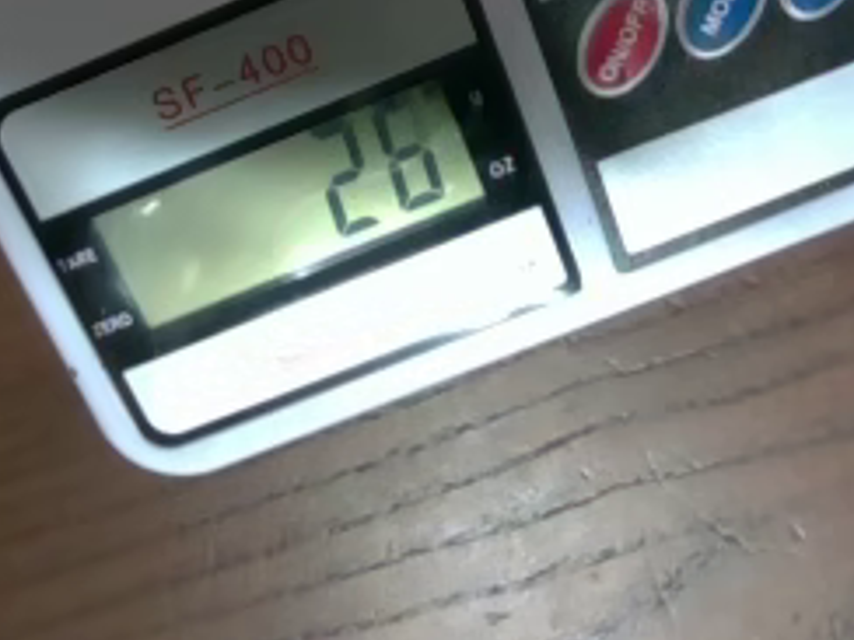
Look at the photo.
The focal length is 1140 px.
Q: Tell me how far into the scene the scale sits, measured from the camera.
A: 6 inches
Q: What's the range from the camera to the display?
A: 6 inches
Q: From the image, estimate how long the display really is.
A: 2 inches
